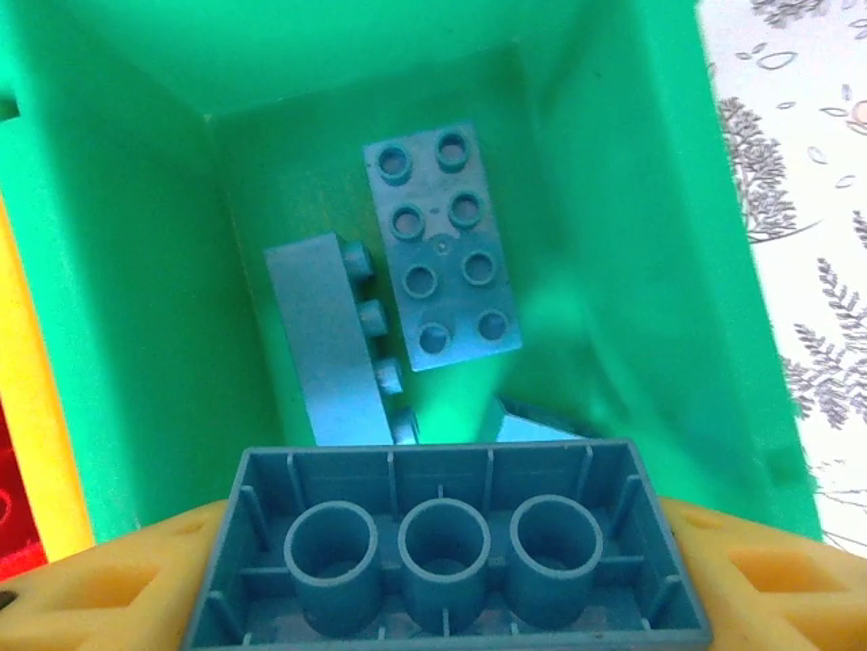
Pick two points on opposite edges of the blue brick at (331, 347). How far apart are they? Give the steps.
Physical size ≈ 2.5 cm
Opposite edges: (292, 359), (385, 333)
Size in pixels = √((385 - 292)² + (359 - 333)²) = 97 px
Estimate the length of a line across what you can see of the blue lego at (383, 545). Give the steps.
Physical size ≈ 6.6 cm
Opposite edges: (214, 545), (675, 545)
Size in pixels = 675 - 214 = 461 px
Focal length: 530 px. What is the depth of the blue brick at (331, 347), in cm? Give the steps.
Depth = focal length · physical size / size in pixels = 530 · 2.5 / 97 = 13.7 cm
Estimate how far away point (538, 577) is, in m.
0.07
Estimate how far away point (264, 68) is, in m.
0.14
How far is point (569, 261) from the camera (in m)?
0.16
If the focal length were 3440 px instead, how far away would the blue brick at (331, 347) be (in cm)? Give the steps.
Depth = focal length · physical size / size in pixels = 3440 · 2.5 / 97 = 88.7 cm
